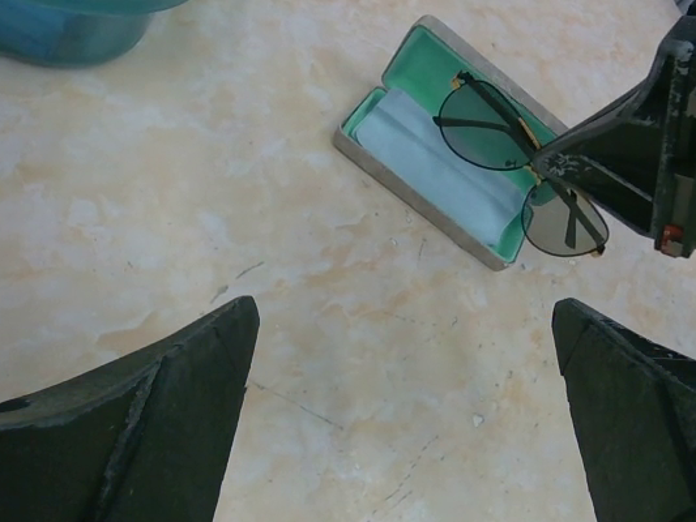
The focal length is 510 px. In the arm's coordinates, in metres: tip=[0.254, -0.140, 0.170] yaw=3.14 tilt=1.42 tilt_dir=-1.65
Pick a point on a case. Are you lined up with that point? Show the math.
Case: at (431, 52)
Spot straight below the gripper: (280, 416)
Error right in the picture ≈ 0.057 m
Error up in the picture ≈ 0.232 m
Picture right, in the arm's axes = (cos(yaw), sin(yaw)) = (cos(3.14), sin(3.14)) = (-1.000, 0.002)
Picture up, in the arm's axes = (-sin(yaw), cos(yaw)) = (-0.002, -1.000)
Move = error right × picture right + error up × picture up = 0.057 × (-1.000, 0.002) + 0.232 × (-0.002, -1.000) = (-0.057, -0.232) m
Target = tip + move = (0.254, -0.140) + (-0.057, -0.232) = (0.197, -0.372) m
Length of the move = √((-0.057)² + (-0.232)²) = 0.239 m
Lined up (within 0.02 m)? 0.239 ≥ 0.02, so no
